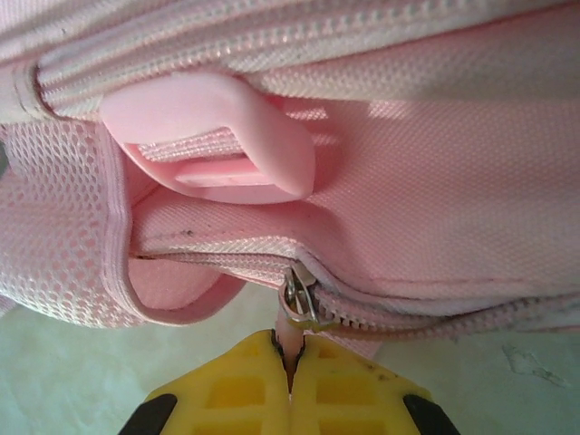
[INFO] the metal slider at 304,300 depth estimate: 7.4 centimeters
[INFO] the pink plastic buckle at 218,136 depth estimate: 6.2 centimeters
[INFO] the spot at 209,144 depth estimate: 6.4 centimeters
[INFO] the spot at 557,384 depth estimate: 9.9 centimeters
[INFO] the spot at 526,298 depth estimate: 6.8 centimeters
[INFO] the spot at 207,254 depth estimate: 8.0 centimeters
